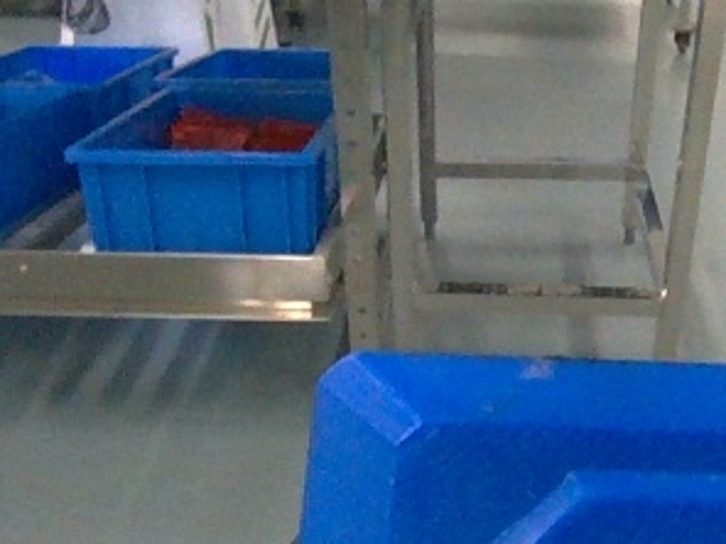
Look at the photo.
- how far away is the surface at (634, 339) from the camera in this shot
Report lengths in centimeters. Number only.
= 193
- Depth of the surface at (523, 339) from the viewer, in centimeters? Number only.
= 195
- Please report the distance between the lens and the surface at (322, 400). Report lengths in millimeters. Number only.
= 71
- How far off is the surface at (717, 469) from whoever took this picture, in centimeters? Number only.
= 6
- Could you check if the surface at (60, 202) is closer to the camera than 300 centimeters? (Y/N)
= Y
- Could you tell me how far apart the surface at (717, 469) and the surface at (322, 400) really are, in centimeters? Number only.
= 3
